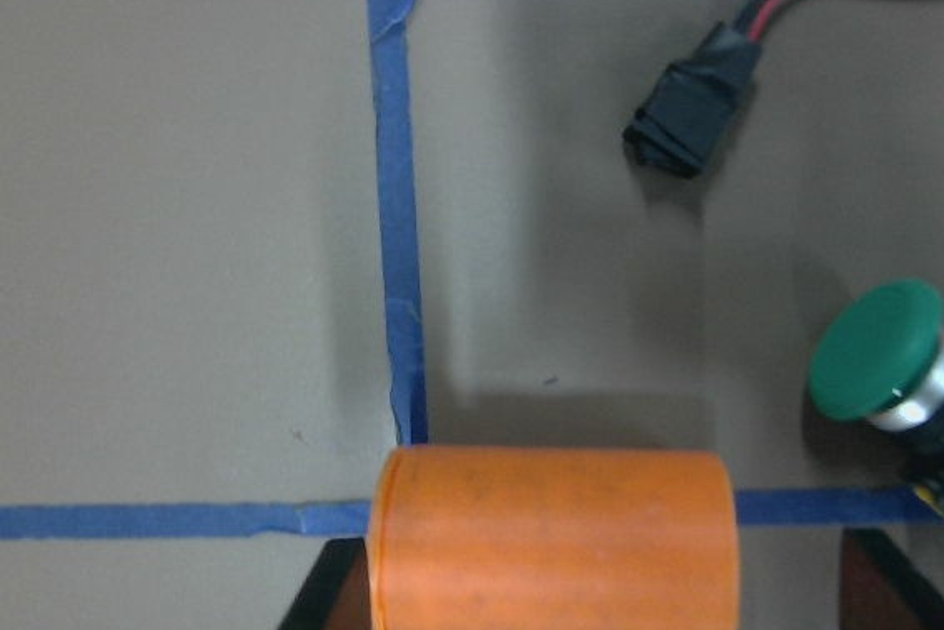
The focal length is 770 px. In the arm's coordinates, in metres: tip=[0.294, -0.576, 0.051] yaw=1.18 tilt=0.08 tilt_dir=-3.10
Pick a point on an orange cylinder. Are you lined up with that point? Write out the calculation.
Orange cylinder: at (555, 549)
Where the gripper would land: (597, 551)
Error right in the image ≈ -0.009 m
Error up in the image ≈ 0.002 m
Image right, in the arm's axes = (cos(yaw), sin(yaw)) = (cos(1.18), sin(1.18)) = (0.381, 0.925)
Image up, in the arm's axes = (-sin(yaw), cos(yaw)) = (-0.925, 0.381)
Move = error right * image right + error up * image up = -0.009 * (0.381, 0.925) + 0.002 * (-0.925, 0.381) = (-0.005, -0.008) m
Goal = tip + move = (0.294, -0.576) + (-0.005, -0.008) = (0.289, -0.584) m
Distance to move = sqrt((-0.005)^2 + (-0.008)^2) = 0.009 m
Lined up (within 0.02 m)? 0.009 < 0.02, so yes
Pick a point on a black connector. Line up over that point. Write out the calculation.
Black connector: at (691, 122)
Where the gripper would land: (597, 551)
Error right in the image ≈ 0.026 m
Error up in the image ≈ 0.093 m
Image right, in the arm's axes = (cos(yaw), sin(yaw)) = (cos(1.18), sin(1.18)) = (0.381, 0.925)
Image up, in the arm's axes = (-sin(yaw), cos(yaw)) = (-0.925, 0.381)
Move = error right * image right + error up * image up = 0.026 * (0.381, 0.925) + 0.093 * (-0.925, 0.381) = (-0.076, 0.059) m
Goal = tip + move = (0.294, -0.576) + (-0.076, 0.059) = (0.218, -0.517) m
Distance to move = sqrt((-0.076)^2 + 0.059^2) = 0.096 m
Lined up before moving (within 0.02 m)? 0.096 >= 0.02, so no
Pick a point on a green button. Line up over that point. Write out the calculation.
Green button: at (883, 357)
Where the gripper would land: (597, 551)
Error right in the image ≈ 0.065 m
Error up in the image ≈ 0.037 m
Image right, in the arm's axes = (cos(yaw), sin(yaw)) = (cos(1.18), sin(1.18)) = (0.381, 0.925)
Image up, in the arm's axes = (-sin(yaw), cos(yaw)) = (-0.925, 0.381)
Move = error right * image right + error up * image up = 0.065 * (0.381, 0.925) + 0.037 * (-0.925, 0.381) = (-0.009, 0.074) m
Goal = tip + move = (0.294, -0.576) + (-0.009, 0.074) = (0.285, -0.502) m
Distance to move = sqrt((-0.009)^2 + 0.074^2) = 0.075 m
Lined up before moving (within 0.02 m)? 0.075 >= 0.02, so no
